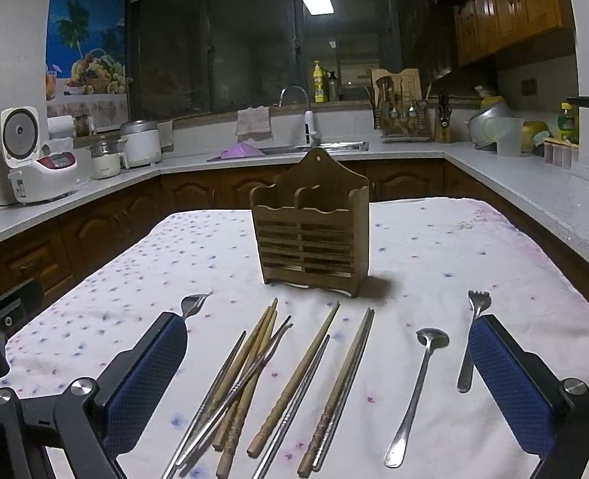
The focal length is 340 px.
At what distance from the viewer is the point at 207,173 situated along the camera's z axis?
160.3cm

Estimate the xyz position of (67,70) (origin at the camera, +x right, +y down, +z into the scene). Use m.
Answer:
(-1.477, -1.022, 1.578)

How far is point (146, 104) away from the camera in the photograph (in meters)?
2.274

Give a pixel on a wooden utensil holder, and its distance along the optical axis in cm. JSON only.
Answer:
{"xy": [310, 225], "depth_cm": 42.1}

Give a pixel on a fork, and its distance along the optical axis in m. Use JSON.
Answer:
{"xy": [465, 374], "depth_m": 0.263}

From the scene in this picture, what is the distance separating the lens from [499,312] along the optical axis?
33.4 cm

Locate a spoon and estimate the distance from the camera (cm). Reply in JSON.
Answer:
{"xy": [414, 395], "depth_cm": 25.5}

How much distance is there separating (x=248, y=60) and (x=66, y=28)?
4.328ft

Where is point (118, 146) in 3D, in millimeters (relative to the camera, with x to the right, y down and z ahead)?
(-989, -497, 1639)

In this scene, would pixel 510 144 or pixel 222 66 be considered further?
pixel 222 66

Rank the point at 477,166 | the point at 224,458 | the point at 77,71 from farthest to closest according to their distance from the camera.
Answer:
the point at 77,71 > the point at 477,166 > the point at 224,458

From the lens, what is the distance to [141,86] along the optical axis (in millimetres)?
2238

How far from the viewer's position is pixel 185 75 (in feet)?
7.095

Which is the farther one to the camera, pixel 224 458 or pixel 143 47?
pixel 143 47

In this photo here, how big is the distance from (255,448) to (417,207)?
62.4 centimetres

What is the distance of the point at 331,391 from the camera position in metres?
0.276

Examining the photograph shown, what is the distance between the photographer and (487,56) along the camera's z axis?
1.276m

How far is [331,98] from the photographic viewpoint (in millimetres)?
1892

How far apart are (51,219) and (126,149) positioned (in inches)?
35.50

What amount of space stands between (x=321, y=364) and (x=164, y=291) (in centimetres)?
28.0
